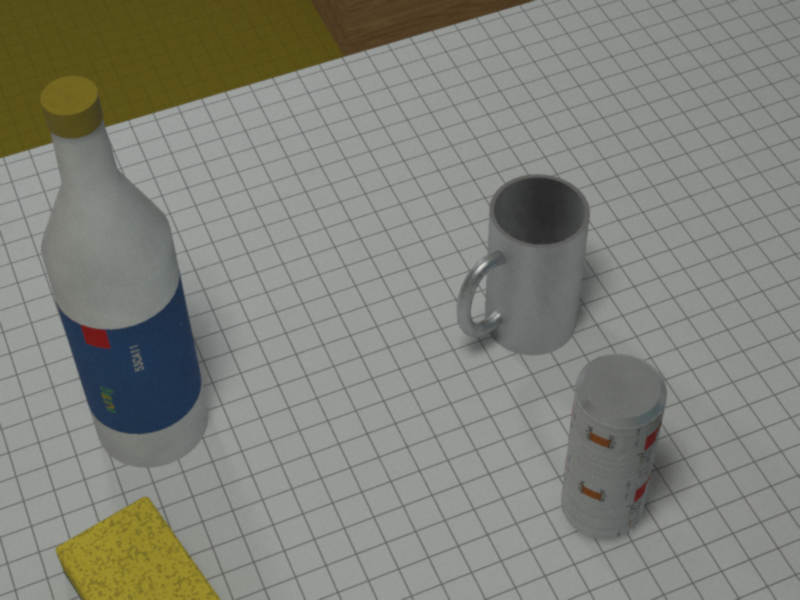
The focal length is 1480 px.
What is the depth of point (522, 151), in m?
1.168
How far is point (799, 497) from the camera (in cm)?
96.5
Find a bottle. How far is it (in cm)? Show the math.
Position in the image: (119, 292)
Opposite edges: (52, 290), (175, 252)
Size in the image = sqrt((175 - 52)**2 + (290 - 252)**2) = 129 px
True size ~ 7.4 cm
Depth = focal length * true size / size in the image = 1480 * 7.4 / 129 = 84.9 cm
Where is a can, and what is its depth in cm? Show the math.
Position in the image: (612, 444)
Opposite edges: (569, 437), (654, 454)
Size in the image = sqrt((654 - 569)**2 + (454 - 437)**2) = 87 px
True size ~ 5.1 cm
Depth = focal length * true size / size in the image = 1480 * 5.1 / 87 = 86.8 cm
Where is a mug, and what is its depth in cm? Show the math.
Position in the image: (527, 272)
Opposite edges: (488, 248), (581, 279)
Size in the image = sqrt((581 - 488)**2 + (279 - 248)**2) = 98 px
True size ~ 6.7 cm
Depth = focal length * true size / size in the image = 1480 * 6.7 / 98 = 101.2 cm
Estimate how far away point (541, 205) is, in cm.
101.3
